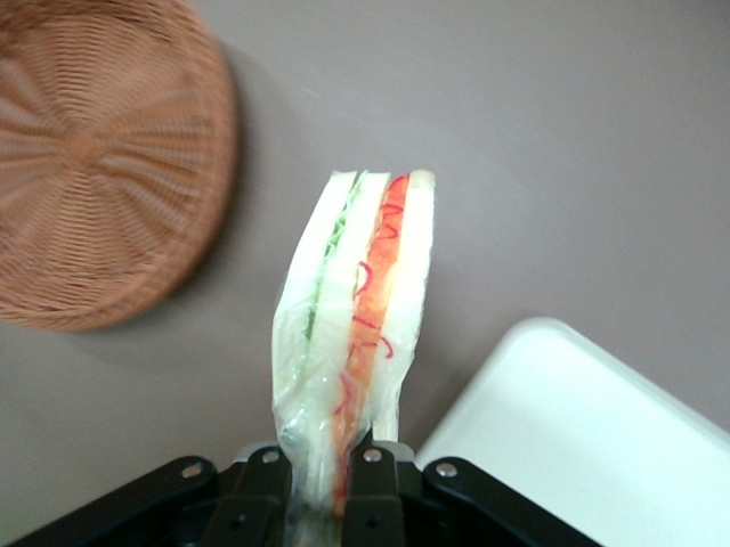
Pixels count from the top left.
Could you estimate how far the sandwich at [359, 315] is from the camera (cm)? Round it. Reply in plain English. -> The distance from the camera to the sandwich at [359, 315] is 14 cm.
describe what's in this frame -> A black gripper holds a sandwich in clear plastic above a grey surface, with a round woven wicker item at the upper left and a white tray-like object at the lower right.
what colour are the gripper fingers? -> The gripper fingers are black.
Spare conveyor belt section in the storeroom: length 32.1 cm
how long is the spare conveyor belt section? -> 32.1 cm
Tell me the distance from the viewpoint to the spot at [323, 113]. [cm] Round it. Reply in plain English. -> The distance between the lens and the spot at [323, 113] is 35 cm.
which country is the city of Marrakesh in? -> Marrakesh is in Morocco.
I wonder if the spot at [40, 141] is further away from the camera than the spot at [380, 498]. -> yes
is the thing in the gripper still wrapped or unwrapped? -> still wrapped
